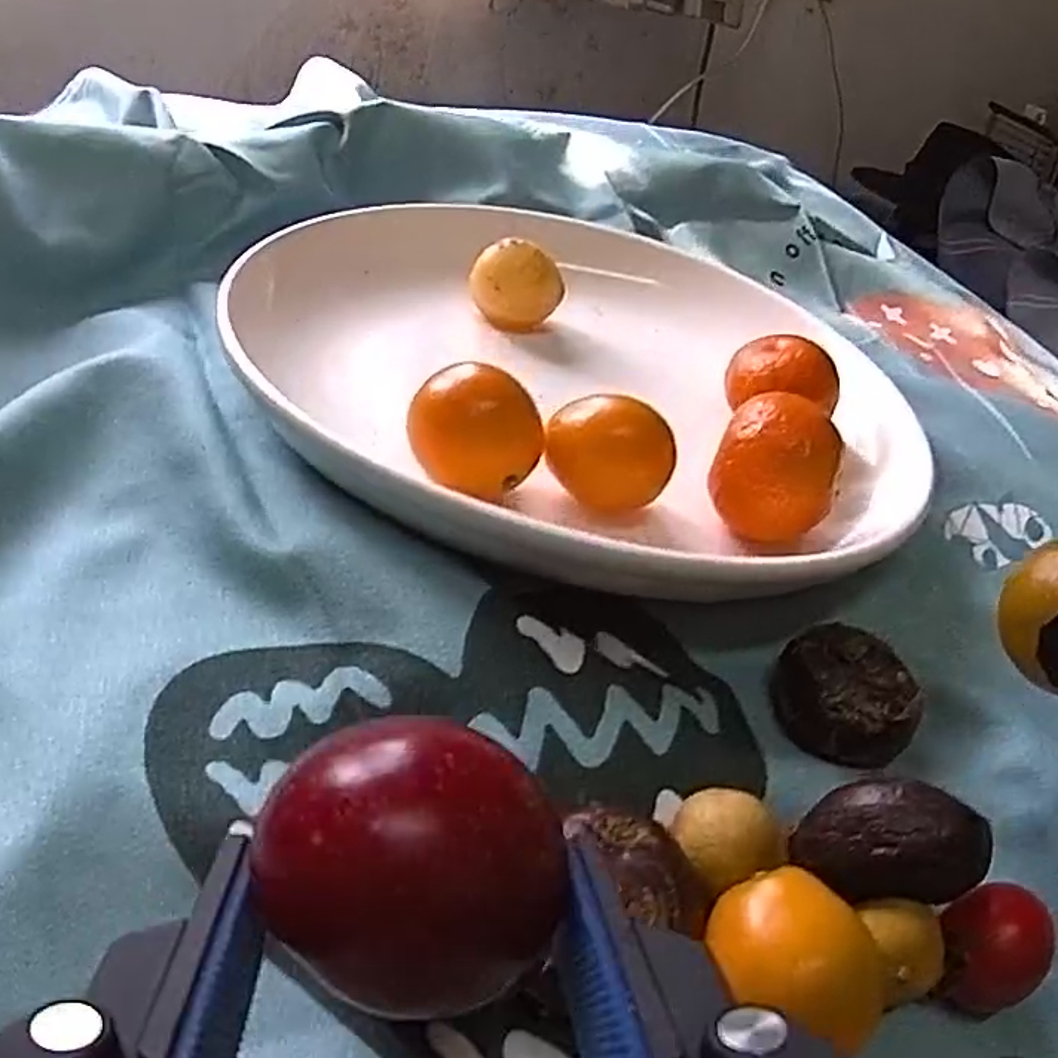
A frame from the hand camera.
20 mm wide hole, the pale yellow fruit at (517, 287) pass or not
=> no
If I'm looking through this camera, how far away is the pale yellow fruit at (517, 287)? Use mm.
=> 336 mm from the camera.
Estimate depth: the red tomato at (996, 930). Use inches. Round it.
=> Roughly 6 in.
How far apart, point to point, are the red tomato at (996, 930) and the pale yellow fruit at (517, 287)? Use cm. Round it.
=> About 28 cm apart.
